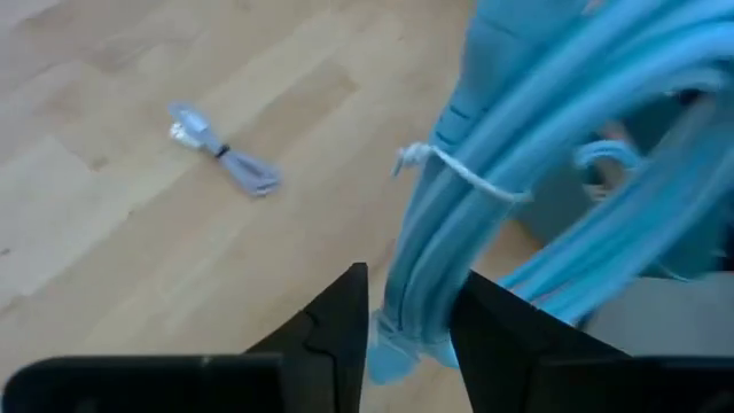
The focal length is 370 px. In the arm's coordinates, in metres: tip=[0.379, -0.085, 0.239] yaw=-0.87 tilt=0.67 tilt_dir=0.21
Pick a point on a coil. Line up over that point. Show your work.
Coil: pixel (412, 281)
Going straight down, the gripper lands at: (404, 275)
Offset right in the image ≈ -0.006 m (measured parallel to the ground, though from here the point appears right of the landing spot)
Offset up in the image ≈ -0.003 m
Image right, in the arm's axes = (cos(yaw), sin(yaw)) = (cos(-0.87), sin(-0.87)) = (0.645, -0.764)
Image up, in the arm's axes = (-sin(yaw), cos(yaw)) = (0.764, 0.645)
Move = offset right * image right + offset up * image up = -0.006 * (0.645, -0.764) + (-0.003) * (0.764, 0.645) = (-0.006, 0.003) m
New position = tip + move = (0.379, -0.085) + (-0.006, 0.003) = (0.373, -0.082) m
Distance to move = sqrt((-0.006)^2 + 0.003^2) = 0.007 m
Lined up before moving (within 0.02 m)? 0.007 < 0.02, so yes
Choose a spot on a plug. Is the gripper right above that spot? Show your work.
Plug: pixel (220, 154)
Going straight down, the gripper lands at: (404, 275)
Offset right in the image ≈ -0.067 m
Offset up in the image ≈ 0.122 m
Image right, in the arm's axes = (cos(yaw), sin(yaw)) = (cos(-0.87), sin(-0.87)) = (0.645, -0.764)
Image up, in the arm's axes = (-sin(yaw), cos(yaw)) = (0.764, 0.645)
Move = offset right * image right + offset up * image up = -0.067 * (0.645, -0.764) + 0.122 * (0.764, 0.645) = (0.050, 0.130) m
New position = tip + move = (0.379, -0.085) + (0.050, 0.130) = (0.429, 0.045) m
Distance to move = sqrt(0.050^2 + 0.130^2) = 0.139 m
Lined up (within 0.02 m)? 0.139 >= 0.02, so no
